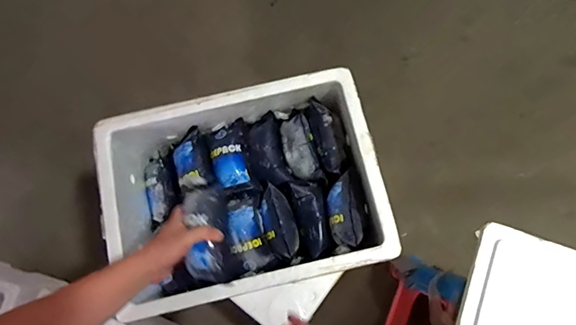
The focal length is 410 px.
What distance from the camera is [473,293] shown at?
2.471ft

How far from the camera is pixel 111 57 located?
6.122ft

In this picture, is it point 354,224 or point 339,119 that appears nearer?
point 354,224

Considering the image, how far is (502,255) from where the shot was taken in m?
0.76

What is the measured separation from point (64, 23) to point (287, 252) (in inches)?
58.50

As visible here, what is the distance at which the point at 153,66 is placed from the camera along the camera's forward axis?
1.92 meters

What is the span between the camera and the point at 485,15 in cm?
153.3

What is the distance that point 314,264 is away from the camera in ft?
2.33

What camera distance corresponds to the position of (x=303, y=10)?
169.3cm

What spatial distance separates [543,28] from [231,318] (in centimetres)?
147.5

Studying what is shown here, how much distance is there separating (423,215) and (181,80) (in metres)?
1.19

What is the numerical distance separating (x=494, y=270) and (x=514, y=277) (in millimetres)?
37

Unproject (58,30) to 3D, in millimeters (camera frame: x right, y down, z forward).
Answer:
(-945, -545, 1704)

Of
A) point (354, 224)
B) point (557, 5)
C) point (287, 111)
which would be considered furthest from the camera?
point (557, 5)

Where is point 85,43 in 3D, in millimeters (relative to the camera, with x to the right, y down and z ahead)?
(-875, -513, 1791)

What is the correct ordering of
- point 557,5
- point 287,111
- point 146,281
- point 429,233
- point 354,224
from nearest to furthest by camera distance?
point 146,281
point 354,224
point 287,111
point 429,233
point 557,5

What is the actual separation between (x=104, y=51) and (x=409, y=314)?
162.8cm

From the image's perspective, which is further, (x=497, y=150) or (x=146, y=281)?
(x=497, y=150)

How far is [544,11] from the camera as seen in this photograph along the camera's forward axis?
1514 millimetres

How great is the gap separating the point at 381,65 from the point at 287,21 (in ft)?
1.44

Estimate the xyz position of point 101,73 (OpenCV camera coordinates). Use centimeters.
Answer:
(-85.3, -40.7, 189.7)

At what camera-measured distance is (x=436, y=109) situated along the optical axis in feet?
4.88
